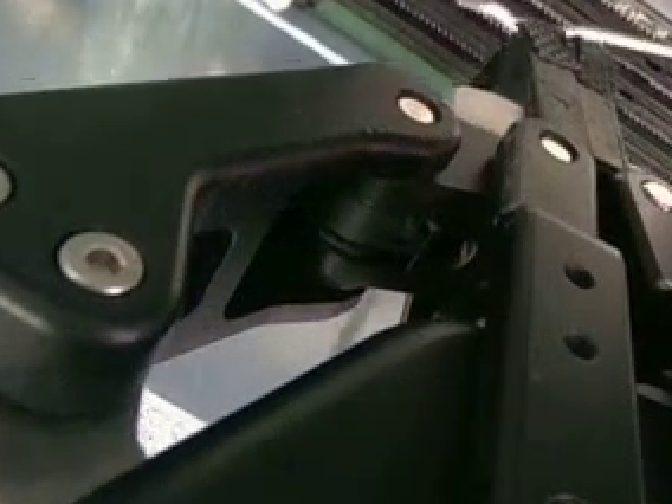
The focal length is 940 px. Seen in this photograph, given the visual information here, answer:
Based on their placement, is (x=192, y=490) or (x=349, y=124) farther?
(x=349, y=124)

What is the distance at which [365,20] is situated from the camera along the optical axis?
216 millimetres

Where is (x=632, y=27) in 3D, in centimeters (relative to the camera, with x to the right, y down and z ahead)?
(6.3, -4.8, 19.1)

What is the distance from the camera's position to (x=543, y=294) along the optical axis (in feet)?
0.28

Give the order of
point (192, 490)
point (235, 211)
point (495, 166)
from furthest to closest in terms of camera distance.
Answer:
point (495, 166) > point (235, 211) > point (192, 490)

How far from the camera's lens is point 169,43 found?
20.4 centimetres

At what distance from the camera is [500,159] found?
114 mm

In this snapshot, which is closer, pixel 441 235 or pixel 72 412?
pixel 72 412

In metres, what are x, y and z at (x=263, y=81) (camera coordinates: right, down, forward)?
(-0.008, -0.018, 0.101)

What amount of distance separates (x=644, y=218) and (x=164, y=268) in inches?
2.49

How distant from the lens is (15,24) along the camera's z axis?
191 mm

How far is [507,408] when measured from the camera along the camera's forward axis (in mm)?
72

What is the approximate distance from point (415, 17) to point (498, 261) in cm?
12.8

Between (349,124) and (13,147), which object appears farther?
(349,124)

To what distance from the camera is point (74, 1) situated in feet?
0.66

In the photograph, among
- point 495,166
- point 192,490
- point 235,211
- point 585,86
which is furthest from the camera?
point 585,86

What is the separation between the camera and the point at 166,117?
0.295 feet

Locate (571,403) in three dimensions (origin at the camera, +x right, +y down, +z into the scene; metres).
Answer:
(0.019, 0.012, 0.074)

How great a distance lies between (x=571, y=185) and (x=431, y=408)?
0.138 feet

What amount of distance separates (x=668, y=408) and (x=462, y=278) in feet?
0.09

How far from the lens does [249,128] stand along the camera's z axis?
0.09 m

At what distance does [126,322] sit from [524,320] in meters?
0.03

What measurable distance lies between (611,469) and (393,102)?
5.3 cm
